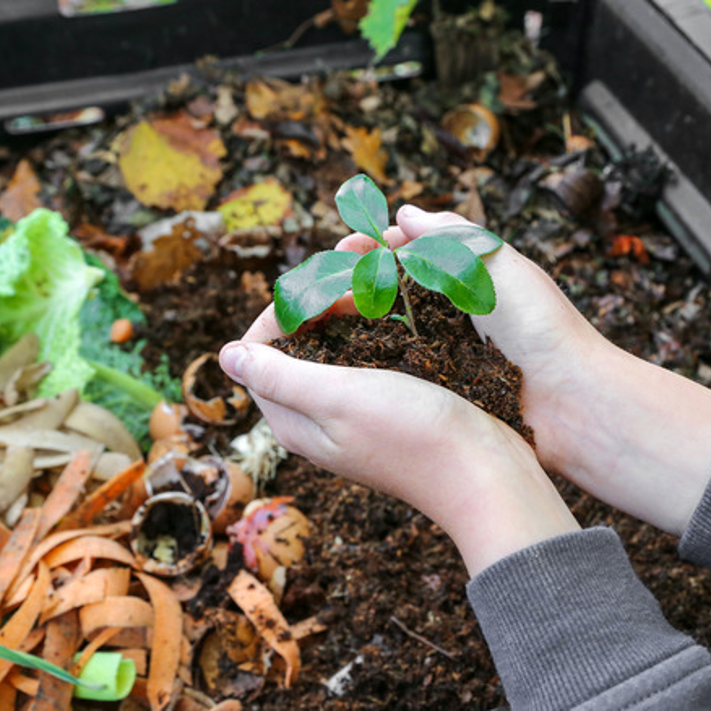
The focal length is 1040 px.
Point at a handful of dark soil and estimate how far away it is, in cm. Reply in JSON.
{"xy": [422, 354], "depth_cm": 48.0}
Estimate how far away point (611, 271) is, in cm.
77.6
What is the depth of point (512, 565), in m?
0.422
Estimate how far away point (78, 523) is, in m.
0.616
